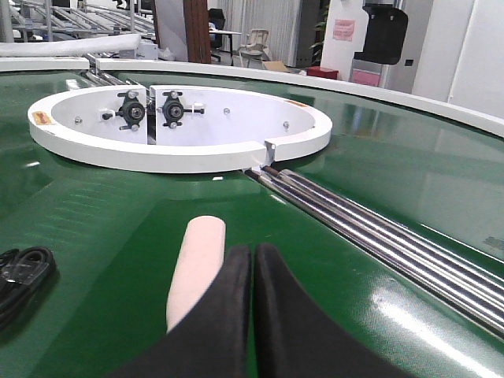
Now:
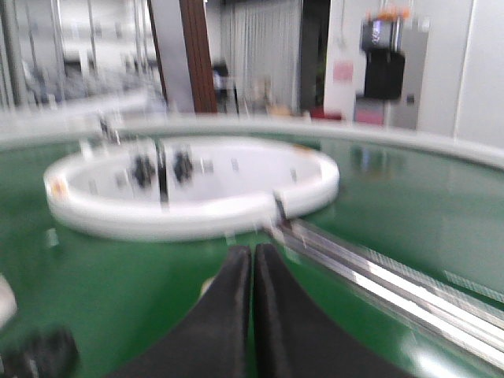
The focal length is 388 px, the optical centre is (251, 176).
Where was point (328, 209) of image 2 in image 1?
[318, 159]
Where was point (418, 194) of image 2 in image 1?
[406, 152]
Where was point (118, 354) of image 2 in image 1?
[99, 276]
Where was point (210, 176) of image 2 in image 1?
[200, 121]
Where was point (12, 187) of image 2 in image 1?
out of view
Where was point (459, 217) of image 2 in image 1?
[444, 176]
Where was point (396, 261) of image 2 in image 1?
[378, 211]
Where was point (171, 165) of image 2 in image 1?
[160, 108]
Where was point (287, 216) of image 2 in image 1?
[276, 160]
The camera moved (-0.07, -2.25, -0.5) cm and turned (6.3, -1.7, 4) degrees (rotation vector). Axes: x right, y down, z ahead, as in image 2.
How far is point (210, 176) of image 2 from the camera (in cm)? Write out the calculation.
Same point in image 1: (200, 121)
Lens distortion: small
With the camera's turn undone = (200, 121) rotated by (-6.3, 1.7, -4) degrees = (210, 167)
Parallax in y = 167 - 176 = -9 px, too small to triangulate
Estimated depth ≈ 115.4 cm
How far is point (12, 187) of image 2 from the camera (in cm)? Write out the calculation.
Same point in image 1: out of view, so can't triangulate
Estimated depth ≈ 86.7 cm
